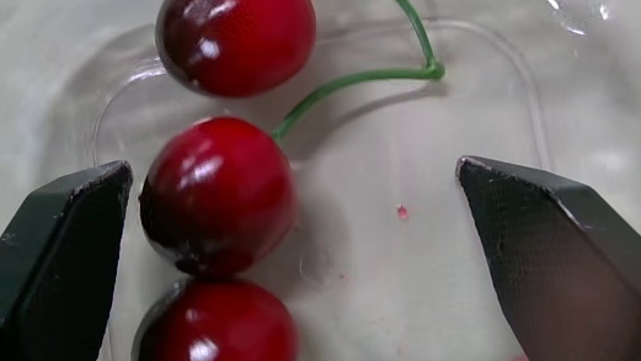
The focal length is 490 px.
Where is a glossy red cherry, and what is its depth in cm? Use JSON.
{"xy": [236, 21], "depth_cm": 9.0}
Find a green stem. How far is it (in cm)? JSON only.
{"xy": [433, 70], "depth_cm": 10.4}
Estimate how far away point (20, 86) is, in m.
0.116
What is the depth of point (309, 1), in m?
0.099
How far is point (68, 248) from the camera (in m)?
0.070
